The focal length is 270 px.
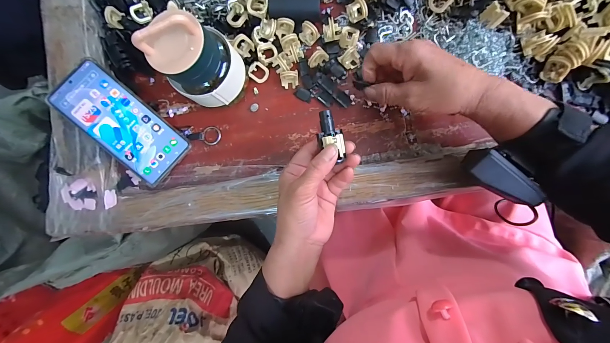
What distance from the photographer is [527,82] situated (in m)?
0.30

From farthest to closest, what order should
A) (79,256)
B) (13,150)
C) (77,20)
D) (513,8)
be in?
(13,150)
(79,256)
(77,20)
(513,8)

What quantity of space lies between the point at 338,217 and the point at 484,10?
1.023 feet

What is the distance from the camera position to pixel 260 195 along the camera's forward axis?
1.095 ft

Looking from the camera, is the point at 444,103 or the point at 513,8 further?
the point at 513,8

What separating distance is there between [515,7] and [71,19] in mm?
523

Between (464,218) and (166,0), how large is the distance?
51.5cm

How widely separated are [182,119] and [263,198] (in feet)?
0.52

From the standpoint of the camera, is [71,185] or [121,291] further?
[121,291]

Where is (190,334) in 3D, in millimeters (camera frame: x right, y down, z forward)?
(-261, 371, 619)

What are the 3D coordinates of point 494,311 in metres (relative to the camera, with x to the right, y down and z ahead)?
(0.121, 0.089, 0.174)

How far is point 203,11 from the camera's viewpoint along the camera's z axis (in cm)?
35.3

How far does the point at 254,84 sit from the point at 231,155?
95mm

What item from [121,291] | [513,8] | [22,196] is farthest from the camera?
[121,291]

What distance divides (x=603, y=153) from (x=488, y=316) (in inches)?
6.07

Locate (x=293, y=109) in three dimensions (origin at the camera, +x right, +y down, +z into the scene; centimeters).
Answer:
(-1.4, -7.9, 34.5)

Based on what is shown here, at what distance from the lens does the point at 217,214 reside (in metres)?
0.34

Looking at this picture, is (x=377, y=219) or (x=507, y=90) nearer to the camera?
(x=507, y=90)

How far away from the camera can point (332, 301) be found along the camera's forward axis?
0.27 m

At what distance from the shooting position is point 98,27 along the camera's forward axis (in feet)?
1.18

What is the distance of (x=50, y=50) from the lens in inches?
13.80

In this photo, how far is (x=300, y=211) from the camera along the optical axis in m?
0.25

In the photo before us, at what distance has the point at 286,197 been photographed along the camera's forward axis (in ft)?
0.84
